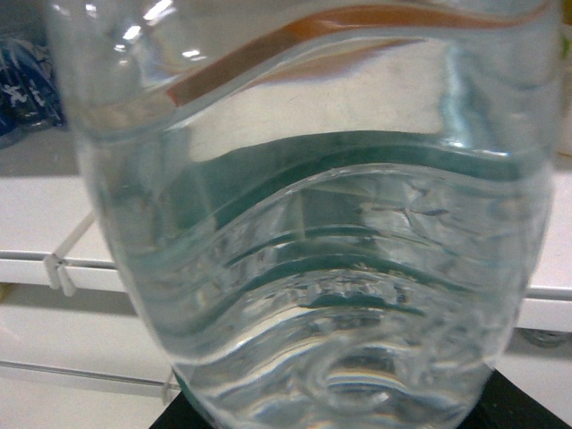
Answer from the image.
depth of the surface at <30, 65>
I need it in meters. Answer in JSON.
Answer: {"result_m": 0.521}
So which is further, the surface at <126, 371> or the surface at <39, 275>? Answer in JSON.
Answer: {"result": "surface at <126, 371>"}
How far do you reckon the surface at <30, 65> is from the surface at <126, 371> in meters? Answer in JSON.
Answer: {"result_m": 0.492}
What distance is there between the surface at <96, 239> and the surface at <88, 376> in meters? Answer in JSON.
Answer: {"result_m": 0.332}
